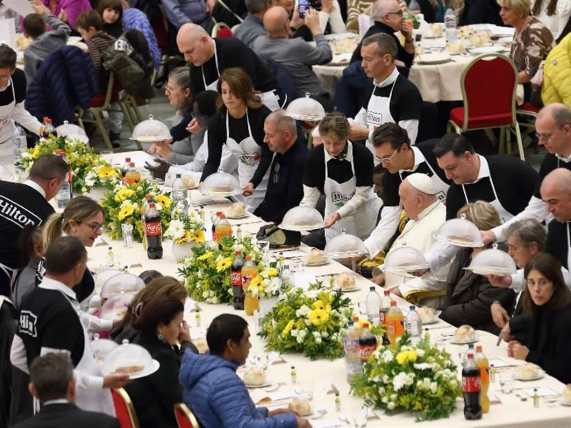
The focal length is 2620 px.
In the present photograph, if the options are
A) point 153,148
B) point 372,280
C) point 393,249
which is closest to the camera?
point 393,249

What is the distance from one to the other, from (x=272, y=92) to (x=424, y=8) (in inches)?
342

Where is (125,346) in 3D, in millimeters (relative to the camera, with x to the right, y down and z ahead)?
(-604, 501, 9889)

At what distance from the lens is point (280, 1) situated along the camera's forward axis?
78.5 ft

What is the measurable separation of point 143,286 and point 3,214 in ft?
5.96

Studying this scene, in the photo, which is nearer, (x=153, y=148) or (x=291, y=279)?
(x=291, y=279)

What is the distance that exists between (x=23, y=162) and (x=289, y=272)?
5.65m

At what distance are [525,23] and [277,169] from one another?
213 inches

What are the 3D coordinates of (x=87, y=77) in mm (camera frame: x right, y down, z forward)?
(-1798, -1239, 23729)

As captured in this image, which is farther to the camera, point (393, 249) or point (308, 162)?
point (308, 162)

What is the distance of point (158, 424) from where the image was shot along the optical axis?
10452 mm

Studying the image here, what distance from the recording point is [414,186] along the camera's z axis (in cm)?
1423

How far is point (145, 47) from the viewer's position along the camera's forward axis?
24.9 metres

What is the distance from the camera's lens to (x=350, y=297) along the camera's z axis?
13.1 meters

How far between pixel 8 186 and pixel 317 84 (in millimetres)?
9502

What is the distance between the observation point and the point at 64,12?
1101 inches

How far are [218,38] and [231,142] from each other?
9.25 feet

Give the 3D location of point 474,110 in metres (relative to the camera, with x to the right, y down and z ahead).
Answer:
(1.57, -0.86, 21.82)

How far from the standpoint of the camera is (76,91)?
2356cm

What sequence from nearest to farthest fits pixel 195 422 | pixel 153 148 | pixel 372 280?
1. pixel 195 422
2. pixel 372 280
3. pixel 153 148

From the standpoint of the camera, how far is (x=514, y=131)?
885 inches

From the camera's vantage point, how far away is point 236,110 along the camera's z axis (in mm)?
17483

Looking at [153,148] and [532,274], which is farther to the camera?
[153,148]
